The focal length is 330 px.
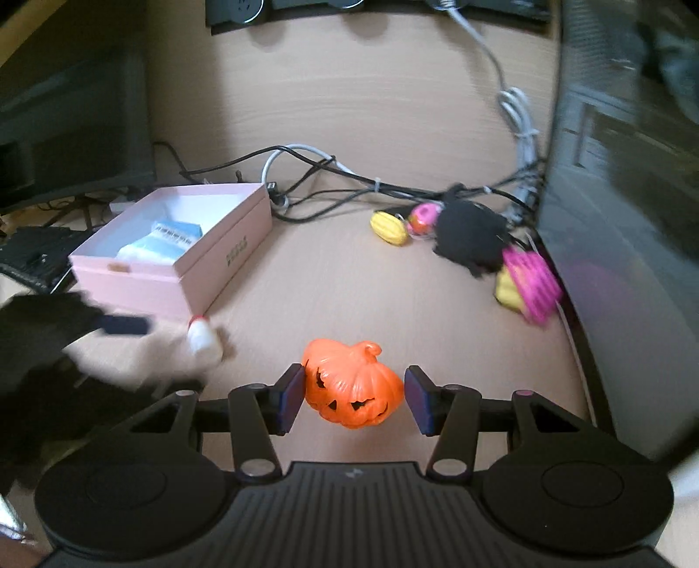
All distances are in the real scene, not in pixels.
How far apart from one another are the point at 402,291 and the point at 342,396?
21.2cm

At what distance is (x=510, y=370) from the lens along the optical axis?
249 millimetres

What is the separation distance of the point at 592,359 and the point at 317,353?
8.56 inches

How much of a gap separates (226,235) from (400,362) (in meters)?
0.225

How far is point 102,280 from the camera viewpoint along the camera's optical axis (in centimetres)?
28.8

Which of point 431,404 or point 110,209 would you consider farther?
point 110,209

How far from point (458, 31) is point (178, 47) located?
0.462 meters

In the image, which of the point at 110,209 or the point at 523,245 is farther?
the point at 110,209

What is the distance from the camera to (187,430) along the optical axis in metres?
0.065

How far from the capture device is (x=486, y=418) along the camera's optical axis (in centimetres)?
8.2

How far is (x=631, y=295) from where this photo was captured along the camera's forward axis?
0.547ft

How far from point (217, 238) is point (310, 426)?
21.5cm

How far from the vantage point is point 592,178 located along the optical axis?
0.767 ft

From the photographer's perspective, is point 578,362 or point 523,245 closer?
point 578,362

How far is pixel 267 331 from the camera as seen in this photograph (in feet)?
0.939

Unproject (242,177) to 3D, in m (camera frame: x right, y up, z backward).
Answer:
(-0.195, 0.203, -0.506)

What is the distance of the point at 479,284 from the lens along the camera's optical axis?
0.340m

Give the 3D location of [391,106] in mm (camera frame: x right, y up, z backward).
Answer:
(51, 268, -401)

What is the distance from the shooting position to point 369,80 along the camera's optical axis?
38.3 cm

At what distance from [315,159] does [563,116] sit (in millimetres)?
356

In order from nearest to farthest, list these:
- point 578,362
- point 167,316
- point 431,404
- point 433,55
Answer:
point 431,404
point 578,362
point 167,316
point 433,55

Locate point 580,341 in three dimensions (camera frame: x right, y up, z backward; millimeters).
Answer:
(195, -39, -230)

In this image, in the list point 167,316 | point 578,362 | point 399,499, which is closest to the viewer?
point 399,499
